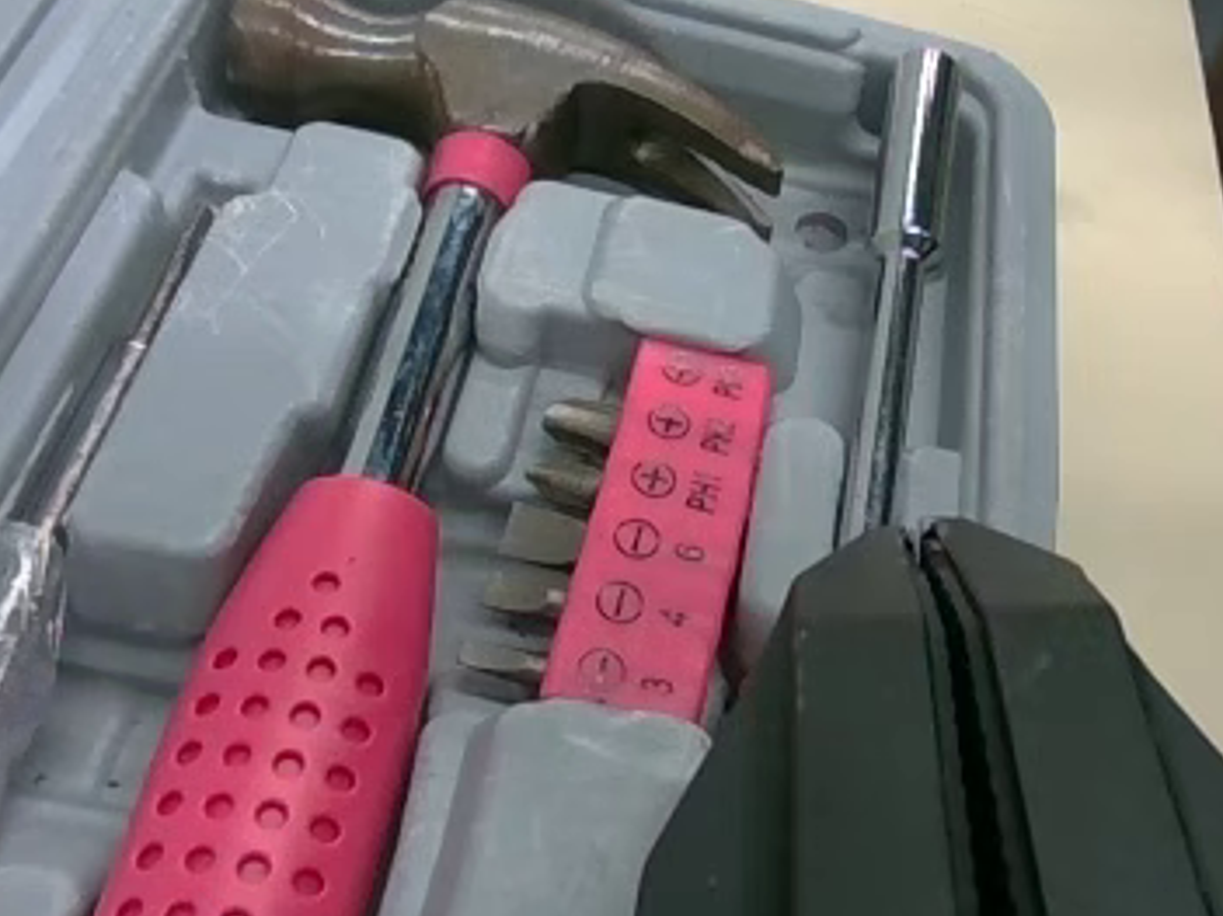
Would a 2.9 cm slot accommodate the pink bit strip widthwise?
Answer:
yes
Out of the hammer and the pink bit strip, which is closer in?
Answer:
pink bit strip
